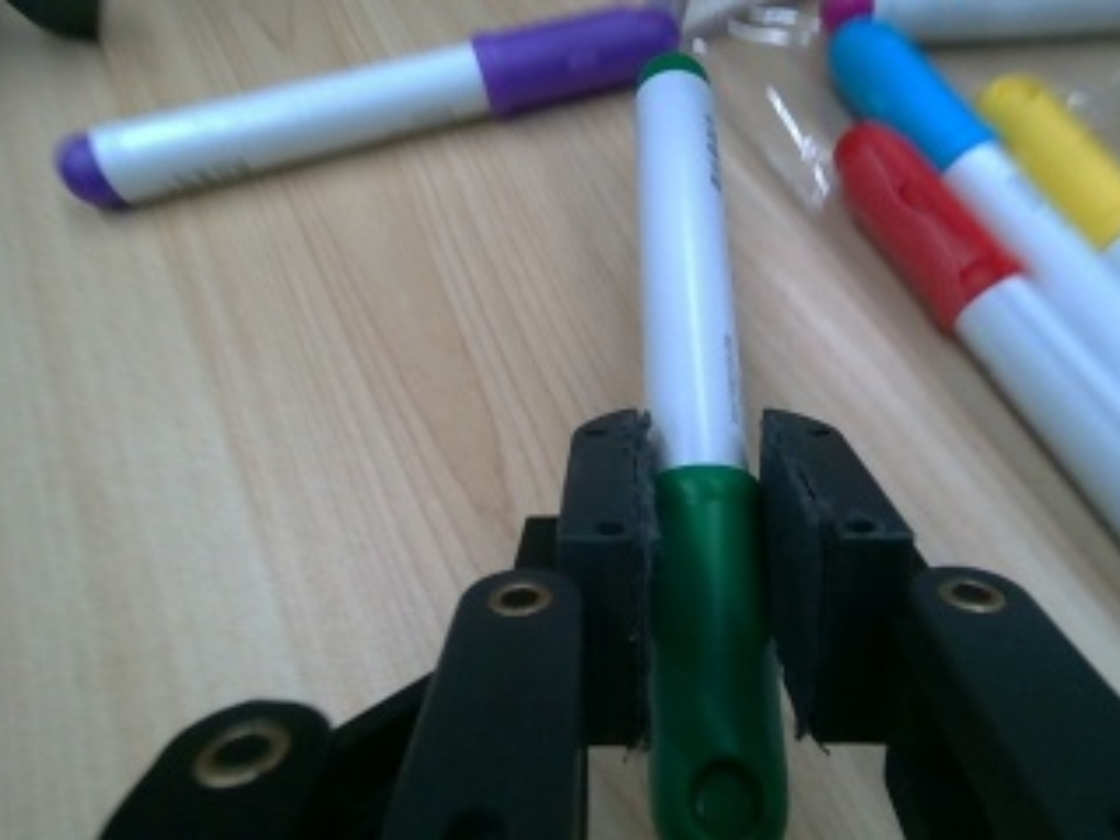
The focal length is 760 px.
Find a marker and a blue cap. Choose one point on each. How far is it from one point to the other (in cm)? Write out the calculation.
Marker: pixel (194, 148), depth ≈ 15.6 cm
Blue cap: pixel (894, 89), depth ≈ 15.8 cm
Difference in the image plane ≈ 14.6 cm
Depth difference = 15.8 − 15.6 = 0.2 cm
Straight-line distance = √(difference in the image plane² + depth difference²) = √(14.6² + 0.2²) = 14.6 cm
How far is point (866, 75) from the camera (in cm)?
16.3
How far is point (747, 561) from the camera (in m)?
0.088
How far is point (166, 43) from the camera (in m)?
0.192
